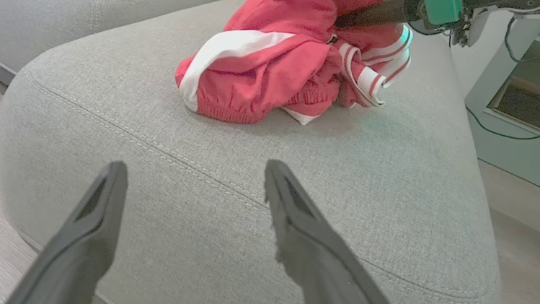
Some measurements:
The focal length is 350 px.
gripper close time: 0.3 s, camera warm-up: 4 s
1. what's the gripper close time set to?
The gripper close time is 0.3 s.
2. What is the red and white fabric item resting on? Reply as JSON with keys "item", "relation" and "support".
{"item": "red and white fabric item", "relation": "on", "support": "grey upholstered seat"}
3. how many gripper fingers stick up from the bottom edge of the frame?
two fingers
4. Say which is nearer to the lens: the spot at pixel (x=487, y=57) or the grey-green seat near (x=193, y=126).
grey-green seat near (x=193, y=126)
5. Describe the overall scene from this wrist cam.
A crumpled red garment with white trim is lying on a light grey upholstered seat. Two dark gripper fingers reach in from the bottom of the view, and part of another mechanism with a green piece is at the top right, by the garment. Some floor and a pale panel with a thin dark cable show at the right side.
